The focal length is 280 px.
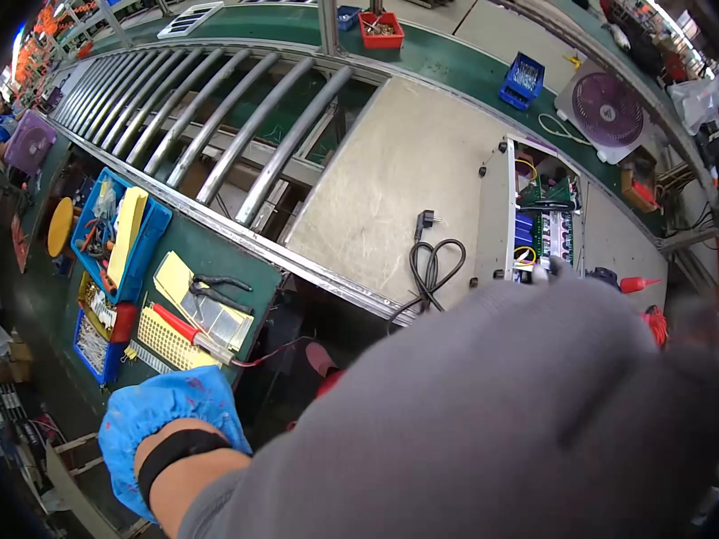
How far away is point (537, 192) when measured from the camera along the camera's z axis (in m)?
0.486

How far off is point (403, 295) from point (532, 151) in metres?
0.464

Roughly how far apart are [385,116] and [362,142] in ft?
0.338

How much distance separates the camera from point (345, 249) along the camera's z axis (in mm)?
597

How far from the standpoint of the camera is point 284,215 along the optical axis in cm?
90.3

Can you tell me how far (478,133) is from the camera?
651mm

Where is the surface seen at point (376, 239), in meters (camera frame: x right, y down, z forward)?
(0.037, -0.066, 0.601)

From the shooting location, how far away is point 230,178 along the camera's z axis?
1250mm

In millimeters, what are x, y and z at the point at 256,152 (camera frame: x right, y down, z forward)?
(-387, -429, 909)

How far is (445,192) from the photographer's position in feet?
2.027

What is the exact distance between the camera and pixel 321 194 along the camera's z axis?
624mm

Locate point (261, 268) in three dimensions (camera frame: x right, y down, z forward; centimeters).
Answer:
(-21.1, -0.2, 57.0)

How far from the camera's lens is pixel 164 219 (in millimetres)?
571

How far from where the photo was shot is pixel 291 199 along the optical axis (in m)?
0.913
